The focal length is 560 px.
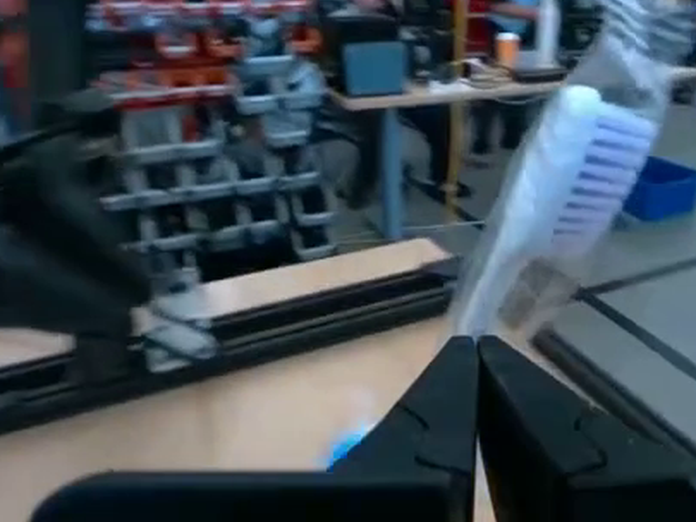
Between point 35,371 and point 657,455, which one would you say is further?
point 35,371

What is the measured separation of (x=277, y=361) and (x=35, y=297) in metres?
0.326

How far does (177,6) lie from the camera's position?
1.820m

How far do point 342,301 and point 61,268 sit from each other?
0.378 metres

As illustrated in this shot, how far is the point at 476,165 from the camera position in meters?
3.375

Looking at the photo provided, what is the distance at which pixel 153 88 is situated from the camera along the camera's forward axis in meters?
1.899

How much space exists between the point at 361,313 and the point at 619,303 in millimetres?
1886

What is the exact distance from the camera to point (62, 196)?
0.243 m

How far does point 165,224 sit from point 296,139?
55.0cm

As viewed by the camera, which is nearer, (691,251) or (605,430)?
(605,430)

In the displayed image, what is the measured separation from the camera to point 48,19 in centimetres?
43.8

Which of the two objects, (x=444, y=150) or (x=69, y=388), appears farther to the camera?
(x=444, y=150)

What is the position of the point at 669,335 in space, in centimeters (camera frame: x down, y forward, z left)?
(27.1, 188.6, -116.4)

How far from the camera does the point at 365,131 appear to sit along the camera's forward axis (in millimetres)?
2446

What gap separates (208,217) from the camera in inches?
82.30

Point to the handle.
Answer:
(487, 273)

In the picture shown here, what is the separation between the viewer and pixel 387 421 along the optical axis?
0.071 m

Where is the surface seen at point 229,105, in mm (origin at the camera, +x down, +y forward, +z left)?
(-536, 1986, 399)
